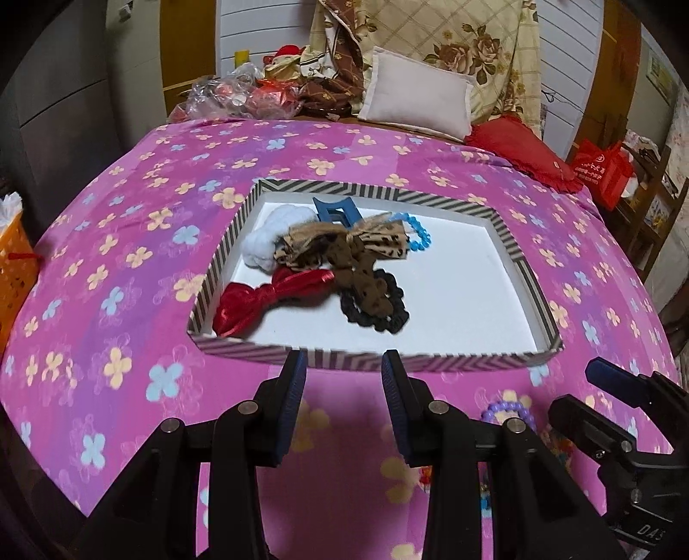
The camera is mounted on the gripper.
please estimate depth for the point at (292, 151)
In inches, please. 18.3 inches
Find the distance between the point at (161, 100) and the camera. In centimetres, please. 87.3 centimetres
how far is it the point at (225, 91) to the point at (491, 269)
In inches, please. 39.3 inches
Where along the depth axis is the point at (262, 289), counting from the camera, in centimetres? 21.6 centimetres
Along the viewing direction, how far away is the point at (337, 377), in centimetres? 20.0 centimetres
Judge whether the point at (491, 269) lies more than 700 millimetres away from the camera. no
